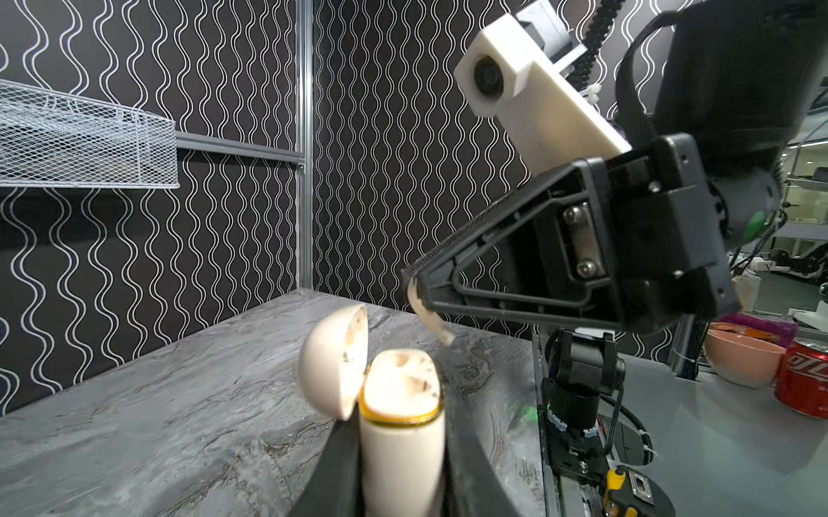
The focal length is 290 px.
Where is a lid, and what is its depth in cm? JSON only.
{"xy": [334, 349], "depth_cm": 7.8}
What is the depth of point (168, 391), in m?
0.470
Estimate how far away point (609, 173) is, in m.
0.122
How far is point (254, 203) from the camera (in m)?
0.810
